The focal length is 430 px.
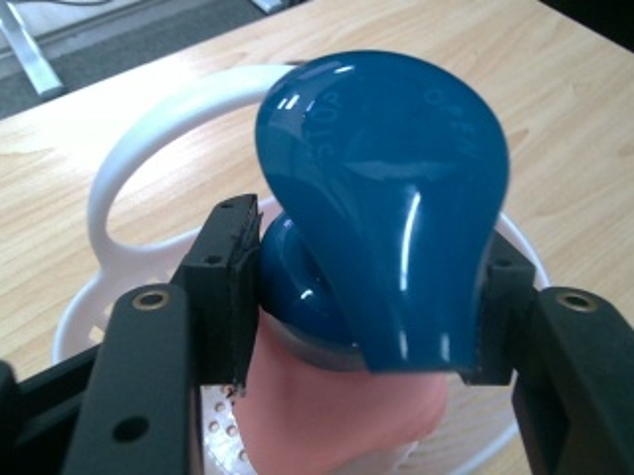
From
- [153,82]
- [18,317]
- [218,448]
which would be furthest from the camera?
[153,82]

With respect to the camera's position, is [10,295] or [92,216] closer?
[92,216]

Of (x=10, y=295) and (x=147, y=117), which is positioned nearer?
(x=147, y=117)

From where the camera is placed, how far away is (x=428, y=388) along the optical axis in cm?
9.9

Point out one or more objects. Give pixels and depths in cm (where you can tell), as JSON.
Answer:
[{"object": "white basket", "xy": [121, 179], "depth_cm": 10.5}, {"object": "blue knob", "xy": [383, 187]}]

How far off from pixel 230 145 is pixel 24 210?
5.02 inches

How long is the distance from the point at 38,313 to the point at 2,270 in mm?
37

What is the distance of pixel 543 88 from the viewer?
32.8cm

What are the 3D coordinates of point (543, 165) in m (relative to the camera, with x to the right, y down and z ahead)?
(0.150, -0.048, 0.285)

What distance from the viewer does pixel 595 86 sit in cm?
33.2

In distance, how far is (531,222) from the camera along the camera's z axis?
0.852 ft

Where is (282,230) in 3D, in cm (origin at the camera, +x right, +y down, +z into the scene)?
(-0.7, -0.1, 8.2)

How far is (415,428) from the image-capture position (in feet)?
0.328

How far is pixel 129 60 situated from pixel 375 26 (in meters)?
1.203

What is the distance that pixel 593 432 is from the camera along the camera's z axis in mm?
53

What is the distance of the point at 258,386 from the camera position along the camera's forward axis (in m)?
0.094

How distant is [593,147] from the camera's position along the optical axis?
0.972 ft

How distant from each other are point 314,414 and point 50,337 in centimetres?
17.7
